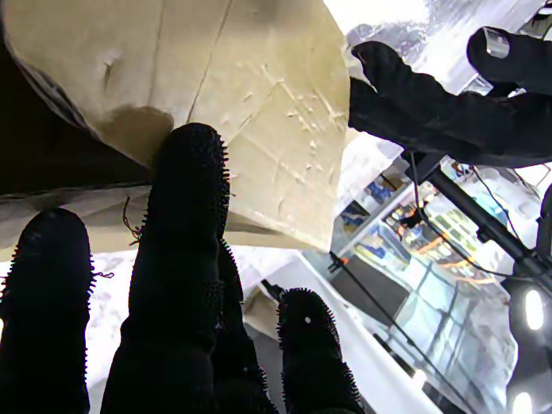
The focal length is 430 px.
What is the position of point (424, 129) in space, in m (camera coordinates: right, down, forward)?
(0.083, -0.044, 0.254)

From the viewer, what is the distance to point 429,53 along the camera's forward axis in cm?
41.5

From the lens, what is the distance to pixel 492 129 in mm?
249

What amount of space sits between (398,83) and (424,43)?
6.34 inches

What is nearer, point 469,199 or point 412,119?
point 412,119

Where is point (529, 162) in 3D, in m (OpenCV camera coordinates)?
(0.144, -0.026, 0.264)

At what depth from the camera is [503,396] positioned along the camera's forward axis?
2.247 metres

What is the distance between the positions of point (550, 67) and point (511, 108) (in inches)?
1.22

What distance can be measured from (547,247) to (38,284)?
72.7cm

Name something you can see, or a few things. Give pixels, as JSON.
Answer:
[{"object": "cardboard", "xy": [179, 36]}]

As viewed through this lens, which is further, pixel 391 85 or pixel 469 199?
pixel 469 199

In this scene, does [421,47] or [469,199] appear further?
[469,199]

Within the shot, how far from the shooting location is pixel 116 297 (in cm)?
30.8

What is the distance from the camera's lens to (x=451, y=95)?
246 millimetres

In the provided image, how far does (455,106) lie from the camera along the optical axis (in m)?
0.244

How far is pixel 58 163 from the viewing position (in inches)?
5.49

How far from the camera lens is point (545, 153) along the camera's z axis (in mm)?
254

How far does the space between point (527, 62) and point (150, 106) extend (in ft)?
0.633
